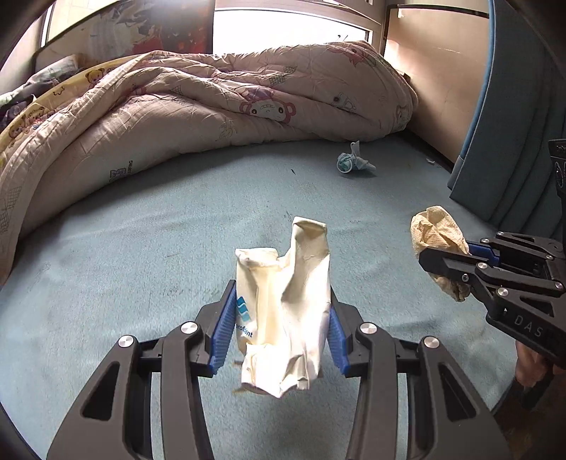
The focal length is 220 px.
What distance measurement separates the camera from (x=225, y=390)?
0.386 feet

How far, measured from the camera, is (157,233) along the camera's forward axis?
22.1cm

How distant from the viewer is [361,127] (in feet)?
1.345

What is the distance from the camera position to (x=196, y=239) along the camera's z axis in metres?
0.219

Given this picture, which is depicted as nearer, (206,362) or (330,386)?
(206,362)

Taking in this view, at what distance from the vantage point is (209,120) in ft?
1.045

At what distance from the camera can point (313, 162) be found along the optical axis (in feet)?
1.210

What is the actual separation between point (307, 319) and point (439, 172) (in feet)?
1.821

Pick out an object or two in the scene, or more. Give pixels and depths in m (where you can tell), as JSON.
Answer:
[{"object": "blue bed sheet", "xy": [159, 248], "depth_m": 0.205}, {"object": "napkin", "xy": [437, 234], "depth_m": 0.124}, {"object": "bunched pink cartoon quilt", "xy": [212, 106], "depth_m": 0.338}, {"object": "crumpled blue face mask", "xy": [354, 165], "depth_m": 0.339}, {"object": "crumpled white paper cup", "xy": [283, 304], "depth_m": 0.085}, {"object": "blue panel", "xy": [509, 124]}]

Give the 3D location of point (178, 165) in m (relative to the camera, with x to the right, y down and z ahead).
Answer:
(-0.180, -0.125, 0.341)

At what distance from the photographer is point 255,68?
0.392m

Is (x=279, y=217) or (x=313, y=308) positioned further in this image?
(x=279, y=217)

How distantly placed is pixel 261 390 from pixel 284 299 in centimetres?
3.8

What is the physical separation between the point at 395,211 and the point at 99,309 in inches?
14.71

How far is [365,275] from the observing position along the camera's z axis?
0.196 metres

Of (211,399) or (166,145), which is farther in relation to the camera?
(166,145)

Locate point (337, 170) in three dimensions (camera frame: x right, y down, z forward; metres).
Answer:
(0.097, -0.112, 0.354)

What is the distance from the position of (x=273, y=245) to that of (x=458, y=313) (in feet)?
0.700
